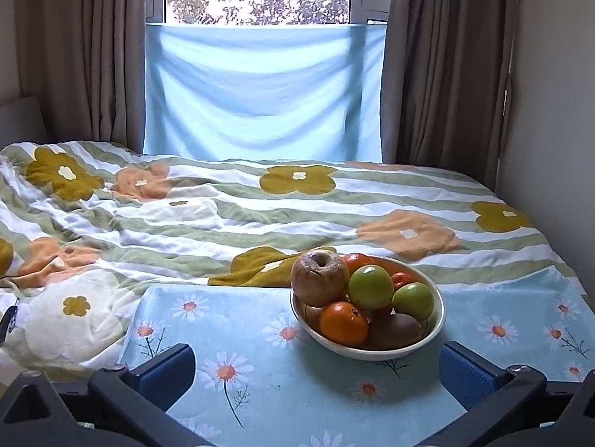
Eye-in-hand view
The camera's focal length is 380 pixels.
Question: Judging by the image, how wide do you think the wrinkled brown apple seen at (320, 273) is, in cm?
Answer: Maybe 6.9 cm.

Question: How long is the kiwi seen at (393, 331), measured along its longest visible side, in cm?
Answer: It's about 6.2 cm long.

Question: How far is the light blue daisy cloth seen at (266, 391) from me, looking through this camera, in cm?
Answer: Depth: 39.3 cm.

